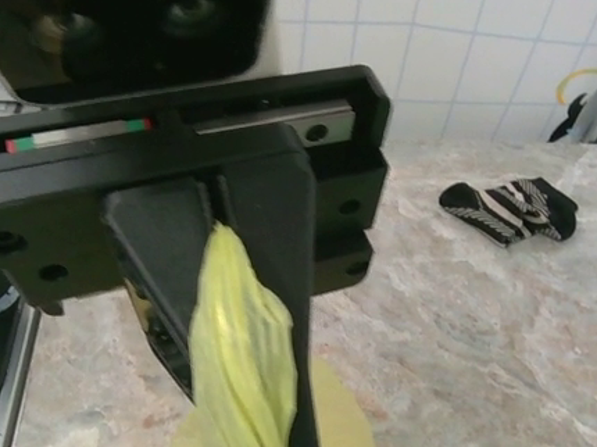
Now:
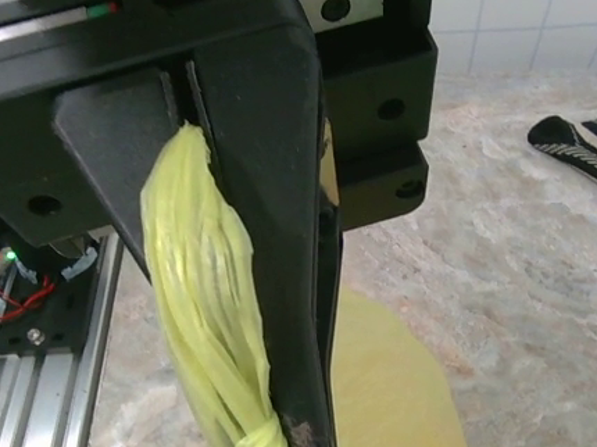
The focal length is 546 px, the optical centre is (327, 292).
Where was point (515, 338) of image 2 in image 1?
[425, 384]
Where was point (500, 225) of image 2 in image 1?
[413, 279]
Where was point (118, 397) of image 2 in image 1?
[37, 441]
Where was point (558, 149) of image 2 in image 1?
[465, 212]
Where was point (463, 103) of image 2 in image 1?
hidden
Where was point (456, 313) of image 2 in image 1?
[372, 360]
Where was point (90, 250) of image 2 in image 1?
[13, 289]
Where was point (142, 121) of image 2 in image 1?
moved
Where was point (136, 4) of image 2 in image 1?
moved
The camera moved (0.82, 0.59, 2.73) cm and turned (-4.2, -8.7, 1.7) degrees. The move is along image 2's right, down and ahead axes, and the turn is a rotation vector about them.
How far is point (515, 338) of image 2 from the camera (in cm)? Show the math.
Match in image 1: (425, 384)
Lens distortion: small
Without the rotation = (425, 384) rotated by (4.2, 8.7, -1.7) degrees = (515, 342)
Shift in y = 342 - 338 = 4 px, too small to triangulate
Depth ≈ 43.5 cm
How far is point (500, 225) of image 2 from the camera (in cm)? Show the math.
Match in image 1: (413, 279)
Lens distortion: small
Without the rotation = (413, 279) rotated by (4.2, 8.7, -1.7) degrees = (500, 234)
Shift in y = 234 - 225 = 9 px, too small to triangulate
Depth ≈ 51.0 cm
